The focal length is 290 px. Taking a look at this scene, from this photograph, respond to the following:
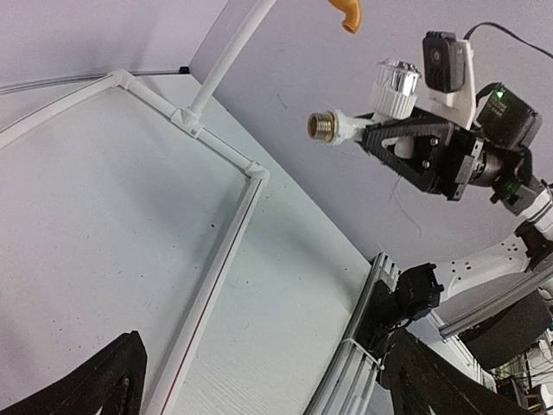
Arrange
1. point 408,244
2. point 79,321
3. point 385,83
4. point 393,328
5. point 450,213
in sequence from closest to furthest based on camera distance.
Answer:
point 385,83, point 79,321, point 393,328, point 450,213, point 408,244

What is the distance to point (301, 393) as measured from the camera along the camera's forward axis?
14.38 inches

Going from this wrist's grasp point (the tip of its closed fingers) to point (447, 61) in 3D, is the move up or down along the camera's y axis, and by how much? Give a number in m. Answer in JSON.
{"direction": "up", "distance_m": 0.170}

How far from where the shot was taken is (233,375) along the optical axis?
1.090ft

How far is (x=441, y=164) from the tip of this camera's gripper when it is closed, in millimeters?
217

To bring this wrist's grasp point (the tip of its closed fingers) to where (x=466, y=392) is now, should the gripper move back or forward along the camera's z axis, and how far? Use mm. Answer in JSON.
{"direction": "back", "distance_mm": 41}

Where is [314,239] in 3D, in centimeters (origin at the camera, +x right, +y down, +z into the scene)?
(9.8, 7.9, 62.1)

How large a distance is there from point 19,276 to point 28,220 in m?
0.078

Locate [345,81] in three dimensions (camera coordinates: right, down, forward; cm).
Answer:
(17.1, -27.0, 60.8)

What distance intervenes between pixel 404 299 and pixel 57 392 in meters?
0.535

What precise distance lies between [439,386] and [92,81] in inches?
26.04

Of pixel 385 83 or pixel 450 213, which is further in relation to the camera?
pixel 450 213

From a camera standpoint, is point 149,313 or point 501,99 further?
point 149,313

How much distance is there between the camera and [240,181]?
1.942 ft

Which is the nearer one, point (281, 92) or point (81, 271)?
point (81, 271)

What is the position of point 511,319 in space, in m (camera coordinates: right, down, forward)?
(1.135, 0.548, 0.973)

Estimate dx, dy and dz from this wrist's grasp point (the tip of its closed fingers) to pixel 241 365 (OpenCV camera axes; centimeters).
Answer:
(-3.7, 16.4, 25.5)

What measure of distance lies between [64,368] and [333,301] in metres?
0.455

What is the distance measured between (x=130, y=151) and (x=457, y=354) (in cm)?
96.5

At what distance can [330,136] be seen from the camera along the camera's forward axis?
8.47 inches

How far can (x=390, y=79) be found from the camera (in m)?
0.198

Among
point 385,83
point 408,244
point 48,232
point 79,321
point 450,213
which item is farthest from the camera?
point 408,244

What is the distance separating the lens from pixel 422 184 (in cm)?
23.2

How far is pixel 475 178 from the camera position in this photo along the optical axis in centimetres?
25.3

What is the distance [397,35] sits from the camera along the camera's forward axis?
514 mm

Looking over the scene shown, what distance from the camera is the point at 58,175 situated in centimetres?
35.1

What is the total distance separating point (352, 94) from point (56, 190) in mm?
598
